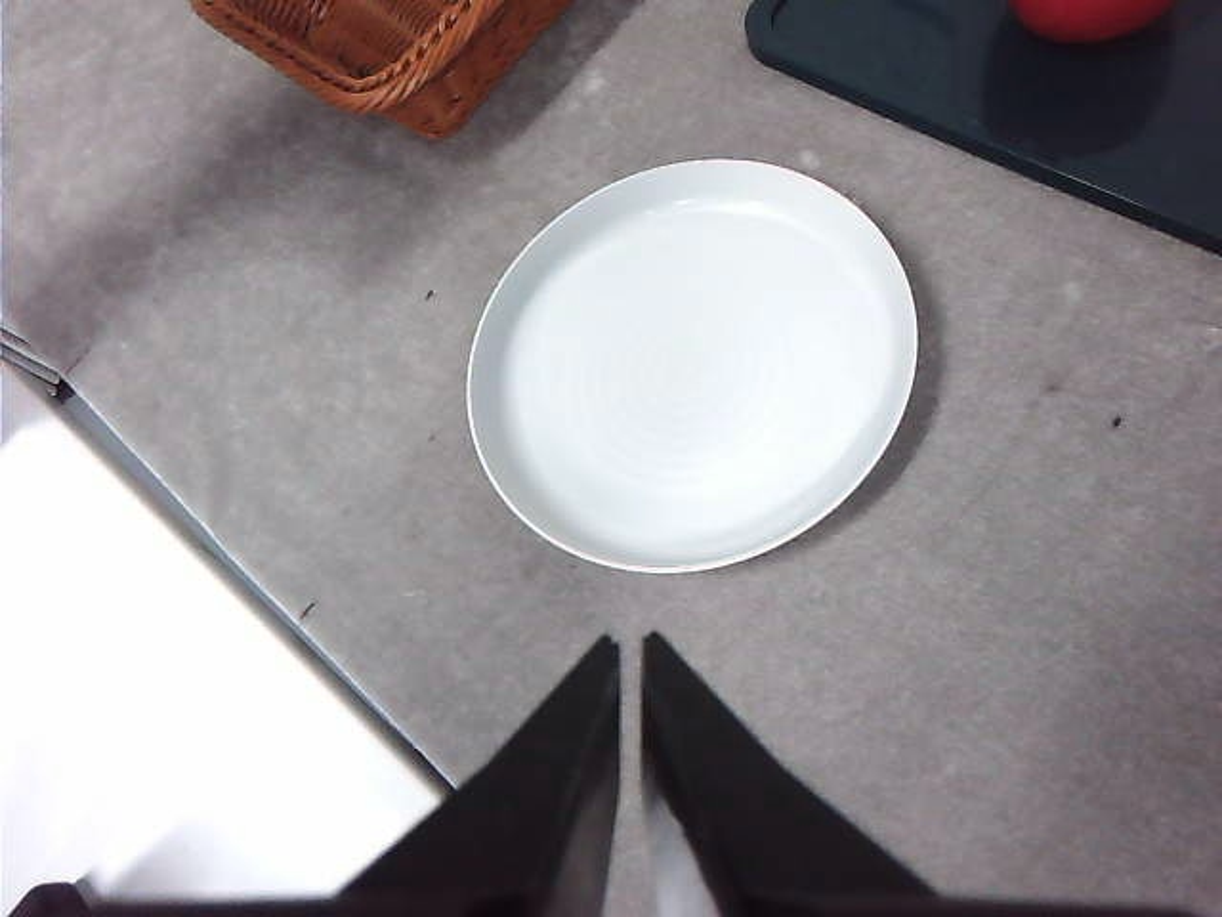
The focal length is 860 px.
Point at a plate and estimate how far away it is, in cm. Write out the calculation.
Position in the image: (692, 363)
Opposite edges: (486, 469), (899, 262)
Span in the image = √((899 - 486)² + (469 - 262)²) = 462 px
True span ≈ 18.6 cm
Depth = focal length · true span / span in the image = 860 · 18.6 / 462 = 34.6 cm
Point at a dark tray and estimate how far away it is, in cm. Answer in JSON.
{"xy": [955, 86], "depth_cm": 37.4}
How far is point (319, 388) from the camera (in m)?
0.421
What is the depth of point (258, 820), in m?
0.348
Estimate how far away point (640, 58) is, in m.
0.438
